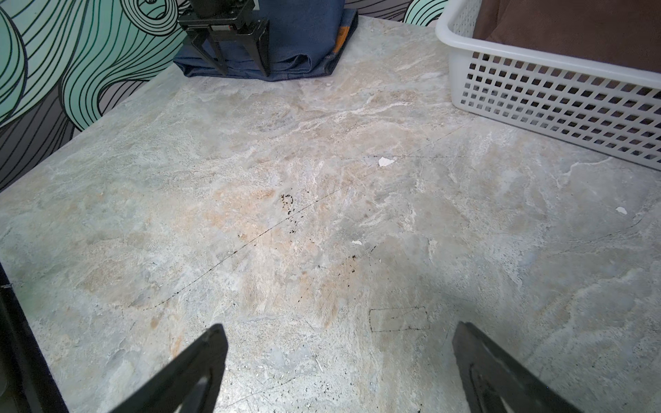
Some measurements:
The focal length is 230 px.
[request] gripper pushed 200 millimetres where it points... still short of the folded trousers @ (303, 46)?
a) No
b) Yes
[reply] b
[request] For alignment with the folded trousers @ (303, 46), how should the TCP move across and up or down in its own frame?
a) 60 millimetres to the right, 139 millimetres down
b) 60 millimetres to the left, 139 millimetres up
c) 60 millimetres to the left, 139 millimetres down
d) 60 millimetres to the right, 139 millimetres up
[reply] b
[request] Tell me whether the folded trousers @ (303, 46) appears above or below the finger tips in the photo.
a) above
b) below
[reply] a
